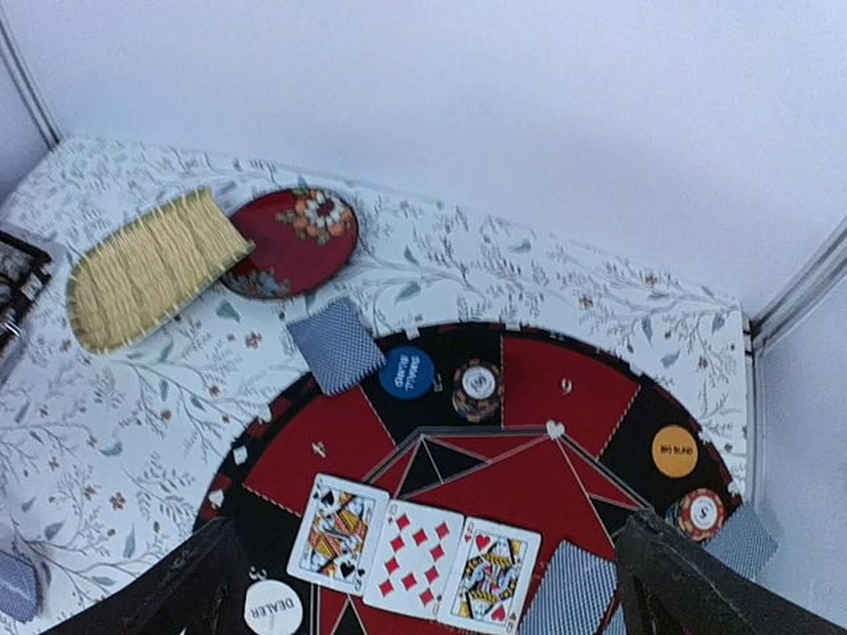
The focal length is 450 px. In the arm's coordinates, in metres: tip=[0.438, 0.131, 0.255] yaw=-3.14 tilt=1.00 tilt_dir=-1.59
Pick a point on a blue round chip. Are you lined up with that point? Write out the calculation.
Blue round chip: pixel (406, 375)
Where the gripper would land if lowered straight down: (417, 561)
Offset right in the image ≈ -0.008 m
Offset up in the image ≈ 0.155 m
Image right, in the arm's axes = (cos(yaw), sin(yaw)) = (cos(-3.14), sin(-3.14)) = (-1.000, -0.002)
Image up, in the arm's axes = (-sin(yaw), cos(yaw)) = (0.002, -1.000)
Move = offset right × image right + offset up × image up = -0.008 × (-1.000, -0.002) + 0.155 × (0.002, -1.000) = (0.008, -0.155) m
Target = tip + move = (0.438, 0.131) + (0.008, -0.155) = (0.446, -0.024) m
Distance to move = √(0.008² + (-0.155)²) = 0.155 m
Lined up (within 0.02 m)? 0.155 ≥ 0.02, so no
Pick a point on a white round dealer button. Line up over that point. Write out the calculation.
White round dealer button: pixel (273, 610)
Where the gripper would land if lowered straight down: (417, 561)
Offset right in the image ≈ -0.108 m
Offset up in the image ≈ -0.045 m
Image right, in the arm's axes = (cos(yaw), sin(yaw)) = (cos(-3.14), sin(-3.14)) = (-1.000, -0.002)
Image up, in the arm's axes = (-sin(yaw), cos(yaw)) = (0.002, -1.000)
Move = offset right × image right + offset up × image up = -0.108 × (-1.000, -0.002) + (-0.045) × (0.002, -1.000) = (0.108, 0.045) m
Target = tip + move = (0.438, 0.131) + (0.108, 0.045) = (0.546, 0.176) m
Distance to move = √(0.108² + 0.045²) = 0.117 m
Lined up already (within 0.02 m)? 0.117 ≥ 0.02, so no
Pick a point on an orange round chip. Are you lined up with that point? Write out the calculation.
Orange round chip: pixel (674, 451)
Where the gripper would land if lowered straight down: (417, 561)
Offset right in the image ≈ 0.229 m
Offset up in the image ≈ 0.074 m
Image right, in the arm's axes = (cos(yaw), sin(yaw)) = (cos(-3.14), sin(-3.14)) = (-1.000, -0.002)
Image up, in the arm's axes = (-sin(yaw), cos(yaw)) = (0.002, -1.000)
Move = offset right × image right + offset up × image up = 0.229 × (-1.000, -0.002) + 0.074 × (0.002, -1.000) = (-0.229, -0.074) m
Target = tip + move = (0.438, 0.131) + (-0.229, -0.074) = (0.209, 0.057) m
Distance to move = √((-0.229)² + (-0.074)²) = 0.241 m
Lined up (within 0.02 m)? 0.241 ≥ 0.02, so no
